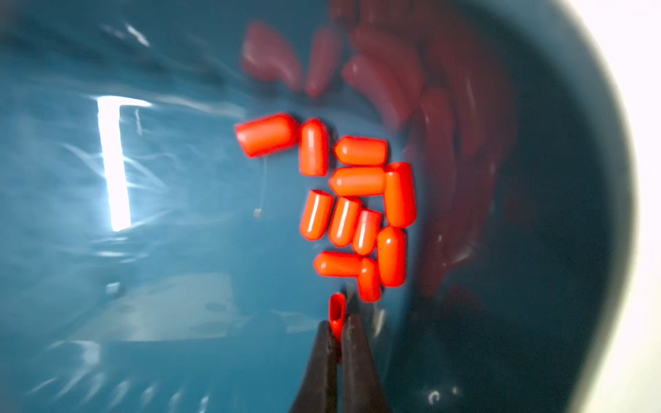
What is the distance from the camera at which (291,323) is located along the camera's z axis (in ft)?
0.32

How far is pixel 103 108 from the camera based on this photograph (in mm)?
70

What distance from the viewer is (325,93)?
0.08 meters

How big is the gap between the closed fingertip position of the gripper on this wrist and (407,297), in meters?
0.04

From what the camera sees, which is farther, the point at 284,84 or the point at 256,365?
the point at 256,365

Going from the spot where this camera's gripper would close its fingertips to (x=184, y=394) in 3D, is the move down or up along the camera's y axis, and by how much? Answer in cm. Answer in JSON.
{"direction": "down", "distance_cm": 2.6}

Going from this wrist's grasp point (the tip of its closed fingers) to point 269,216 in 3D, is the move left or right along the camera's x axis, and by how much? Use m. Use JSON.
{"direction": "left", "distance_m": 0.024}

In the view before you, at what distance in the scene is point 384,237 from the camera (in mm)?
90

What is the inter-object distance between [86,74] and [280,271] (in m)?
0.09

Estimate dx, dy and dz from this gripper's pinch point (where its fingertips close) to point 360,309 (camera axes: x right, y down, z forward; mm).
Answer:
(12, -7, 7)

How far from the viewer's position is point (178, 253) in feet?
0.28

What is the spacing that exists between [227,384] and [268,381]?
0.02 m

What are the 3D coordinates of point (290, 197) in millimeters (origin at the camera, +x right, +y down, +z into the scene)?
(-16, -2, 86)

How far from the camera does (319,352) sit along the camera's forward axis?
77 millimetres

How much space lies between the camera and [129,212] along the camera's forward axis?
78mm

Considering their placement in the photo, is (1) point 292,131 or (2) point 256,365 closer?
(1) point 292,131

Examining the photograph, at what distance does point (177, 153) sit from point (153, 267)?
0.134 ft

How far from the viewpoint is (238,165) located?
80 millimetres

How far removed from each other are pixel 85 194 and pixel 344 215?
8.6 cm

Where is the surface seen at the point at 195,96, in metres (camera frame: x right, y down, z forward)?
(-0.043, -0.032, 0.073)

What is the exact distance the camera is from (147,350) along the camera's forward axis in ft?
0.30

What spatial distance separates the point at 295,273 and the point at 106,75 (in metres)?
0.09

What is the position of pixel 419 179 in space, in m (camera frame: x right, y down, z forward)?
(0.036, -0.009, 0.098)

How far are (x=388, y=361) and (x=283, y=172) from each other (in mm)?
101

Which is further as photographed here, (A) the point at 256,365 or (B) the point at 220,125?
(A) the point at 256,365
